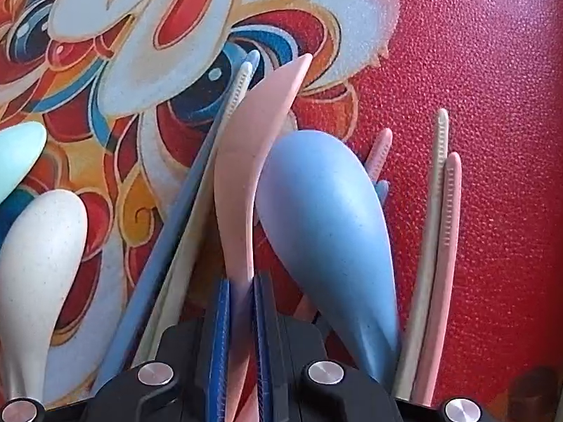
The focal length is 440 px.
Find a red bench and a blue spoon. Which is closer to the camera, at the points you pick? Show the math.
Red bench: at (492, 16), depth ~ 15.0 cm
Blue spoon: at (328, 212), depth ~ 11.9 cm
Compare the depths: 11.9 < 15.0
Closer: blue spoon
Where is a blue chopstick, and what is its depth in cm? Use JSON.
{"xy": [176, 227], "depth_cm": 14.7}
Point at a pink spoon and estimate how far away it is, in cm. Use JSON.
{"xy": [247, 170], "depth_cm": 12.0}
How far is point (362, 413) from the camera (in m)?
0.066
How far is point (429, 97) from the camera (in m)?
0.146
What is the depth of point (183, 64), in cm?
17.1
